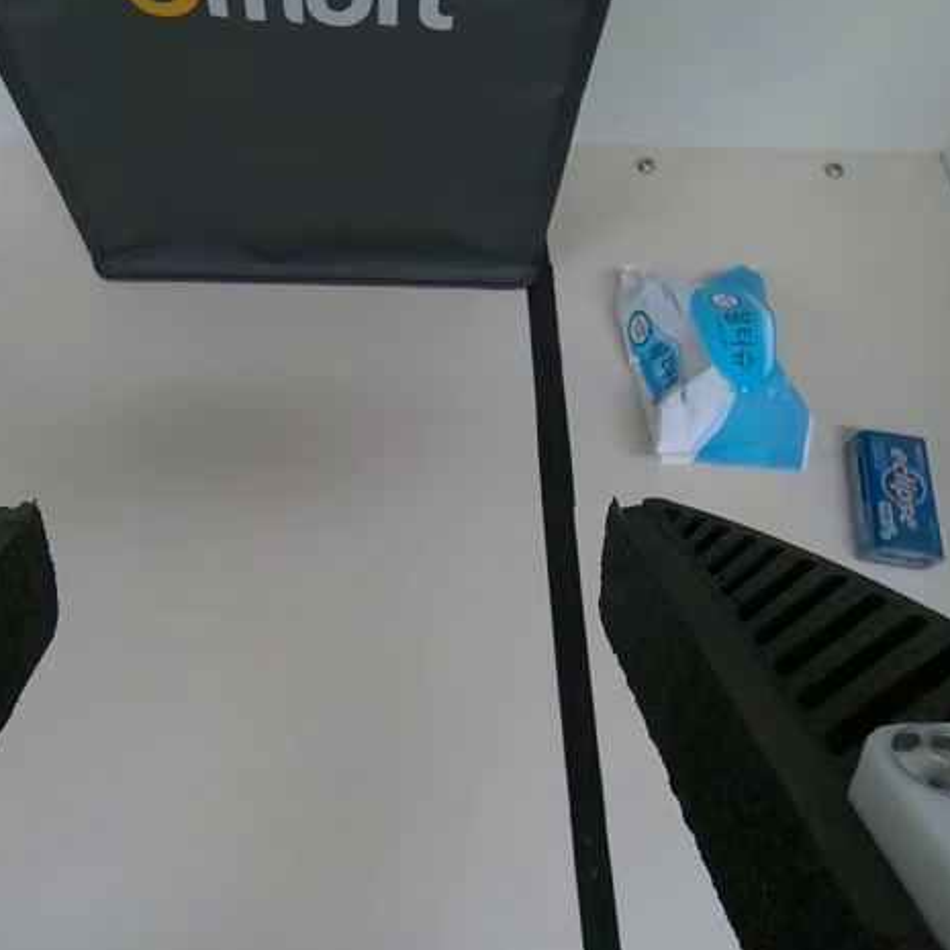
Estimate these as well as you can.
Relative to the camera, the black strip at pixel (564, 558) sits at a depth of 45.6 centimeters.
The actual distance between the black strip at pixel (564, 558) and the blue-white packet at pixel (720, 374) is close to 13.3 centimeters.
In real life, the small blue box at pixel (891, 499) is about 8.0 centimeters long.
